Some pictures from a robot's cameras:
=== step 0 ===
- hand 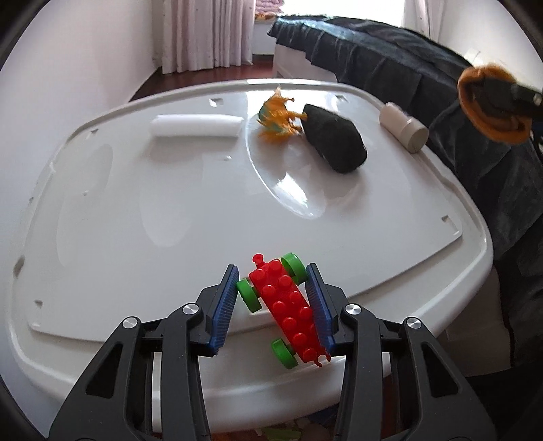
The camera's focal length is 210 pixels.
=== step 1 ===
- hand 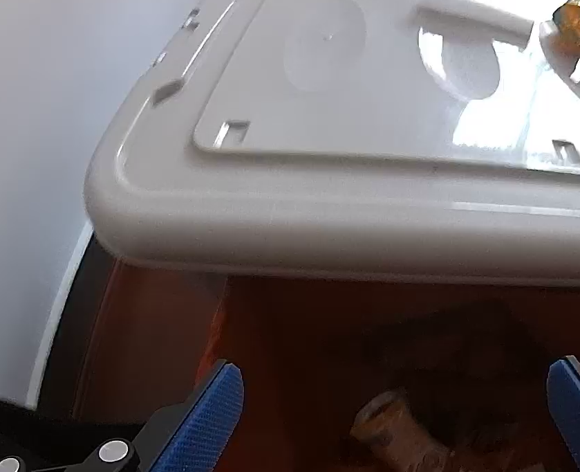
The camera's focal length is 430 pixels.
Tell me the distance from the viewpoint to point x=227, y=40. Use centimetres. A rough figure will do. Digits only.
36
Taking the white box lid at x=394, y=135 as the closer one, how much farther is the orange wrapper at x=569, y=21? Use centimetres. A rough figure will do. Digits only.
5
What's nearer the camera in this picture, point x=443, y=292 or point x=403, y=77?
point x=443, y=292
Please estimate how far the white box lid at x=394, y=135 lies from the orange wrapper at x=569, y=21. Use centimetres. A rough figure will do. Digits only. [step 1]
25
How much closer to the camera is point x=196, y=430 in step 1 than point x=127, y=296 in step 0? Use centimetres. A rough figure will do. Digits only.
3
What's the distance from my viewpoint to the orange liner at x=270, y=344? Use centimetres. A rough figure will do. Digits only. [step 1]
31
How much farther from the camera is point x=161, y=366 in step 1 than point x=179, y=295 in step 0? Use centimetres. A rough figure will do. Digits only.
42
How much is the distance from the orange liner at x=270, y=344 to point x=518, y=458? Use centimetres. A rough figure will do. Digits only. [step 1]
33
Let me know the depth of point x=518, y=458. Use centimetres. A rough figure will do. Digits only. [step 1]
39
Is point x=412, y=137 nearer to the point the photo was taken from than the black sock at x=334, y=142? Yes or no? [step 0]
No
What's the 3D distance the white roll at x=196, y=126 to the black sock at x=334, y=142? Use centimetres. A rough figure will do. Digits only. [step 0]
15
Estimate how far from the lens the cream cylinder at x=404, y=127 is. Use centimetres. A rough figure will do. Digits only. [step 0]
23
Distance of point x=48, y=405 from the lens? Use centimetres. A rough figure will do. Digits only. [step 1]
47
